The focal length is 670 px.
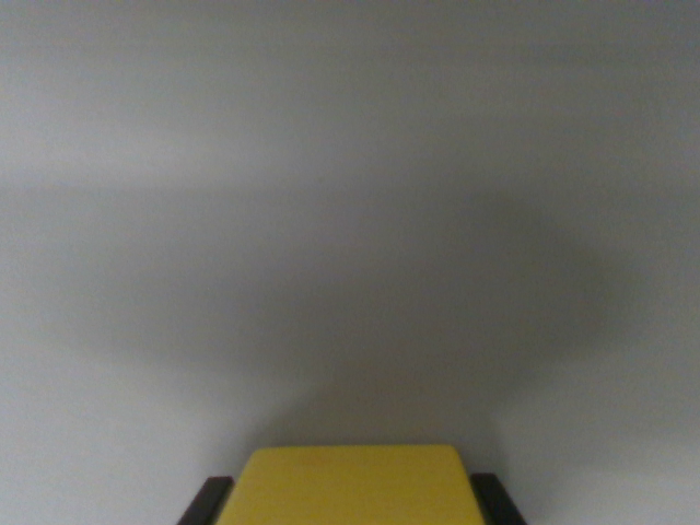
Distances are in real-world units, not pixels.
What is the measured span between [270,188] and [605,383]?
8.3 centimetres

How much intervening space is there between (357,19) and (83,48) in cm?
5.8

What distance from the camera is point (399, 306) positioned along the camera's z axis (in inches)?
5.72

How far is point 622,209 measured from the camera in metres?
0.142

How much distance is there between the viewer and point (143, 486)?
15.0cm

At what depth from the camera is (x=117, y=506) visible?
151 mm

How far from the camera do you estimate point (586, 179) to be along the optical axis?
0.465 feet

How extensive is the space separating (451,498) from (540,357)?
43 mm

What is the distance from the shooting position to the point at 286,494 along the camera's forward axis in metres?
0.118

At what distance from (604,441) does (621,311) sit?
0.094 feet

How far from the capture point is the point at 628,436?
146 mm

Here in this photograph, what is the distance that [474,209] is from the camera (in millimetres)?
143

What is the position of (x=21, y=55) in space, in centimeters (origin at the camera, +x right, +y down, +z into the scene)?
(-7.1, -4.6, 14.3)

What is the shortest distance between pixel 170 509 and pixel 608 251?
111mm

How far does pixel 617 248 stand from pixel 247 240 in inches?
3.11

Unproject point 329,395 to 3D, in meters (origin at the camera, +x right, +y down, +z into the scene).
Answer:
(-0.005, 0.028, 0.147)

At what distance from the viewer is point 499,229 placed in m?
0.143

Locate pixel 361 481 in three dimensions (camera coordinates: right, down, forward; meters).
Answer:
(0.001, 0.039, 0.122)
